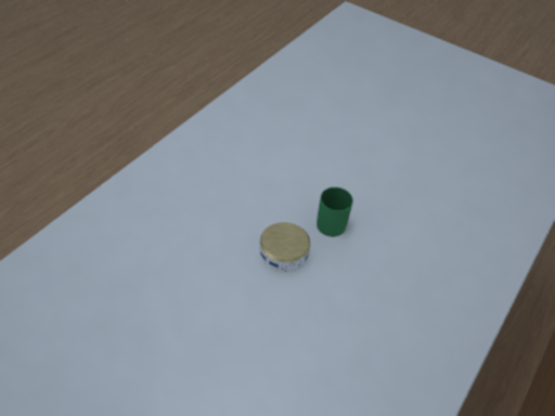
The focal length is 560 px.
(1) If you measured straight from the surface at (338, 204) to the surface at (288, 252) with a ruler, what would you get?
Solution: About 5.8 inches
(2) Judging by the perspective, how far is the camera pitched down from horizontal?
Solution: About 49°
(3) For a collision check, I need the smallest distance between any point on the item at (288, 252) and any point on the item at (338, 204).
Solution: About 1.4 inches
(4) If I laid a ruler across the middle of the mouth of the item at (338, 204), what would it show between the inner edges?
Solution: About 2.1 inches
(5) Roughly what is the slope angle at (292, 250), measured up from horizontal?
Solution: About 0°
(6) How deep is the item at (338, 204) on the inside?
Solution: About 2.7 inches
